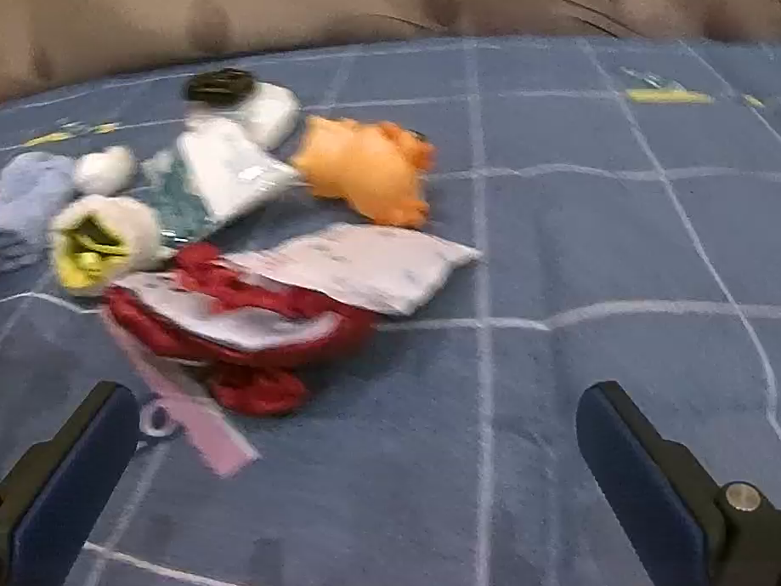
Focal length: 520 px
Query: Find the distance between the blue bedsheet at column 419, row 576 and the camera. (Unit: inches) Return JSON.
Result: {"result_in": 5}
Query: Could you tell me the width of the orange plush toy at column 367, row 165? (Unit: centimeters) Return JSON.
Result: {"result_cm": 5}
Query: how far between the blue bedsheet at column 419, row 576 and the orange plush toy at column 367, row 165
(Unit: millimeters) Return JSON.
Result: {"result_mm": 195}
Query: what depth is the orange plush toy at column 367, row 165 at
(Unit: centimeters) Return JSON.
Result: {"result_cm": 27}
